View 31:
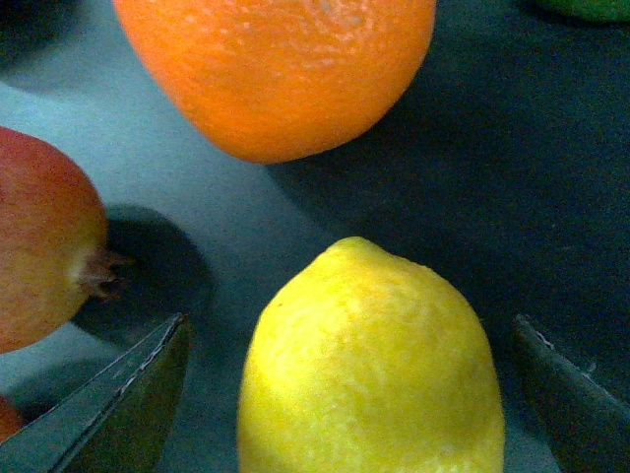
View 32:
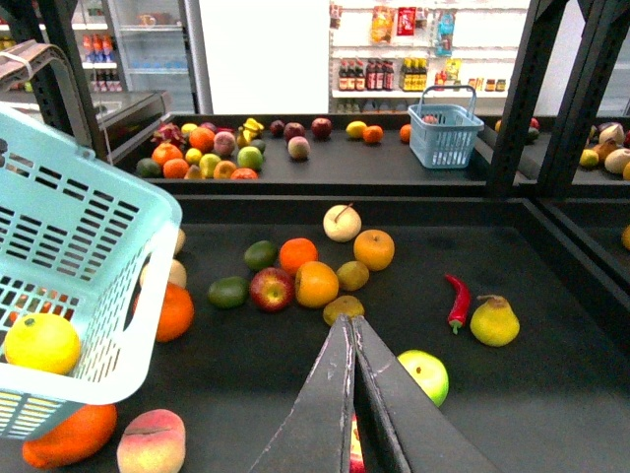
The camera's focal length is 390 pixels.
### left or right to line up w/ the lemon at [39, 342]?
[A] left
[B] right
[A]

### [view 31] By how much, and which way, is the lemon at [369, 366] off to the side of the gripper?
2 mm to the right

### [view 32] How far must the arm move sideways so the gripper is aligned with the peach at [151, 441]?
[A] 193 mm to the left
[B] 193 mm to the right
[A]

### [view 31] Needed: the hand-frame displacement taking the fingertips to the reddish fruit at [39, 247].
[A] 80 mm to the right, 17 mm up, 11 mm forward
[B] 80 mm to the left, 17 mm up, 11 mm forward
[B]

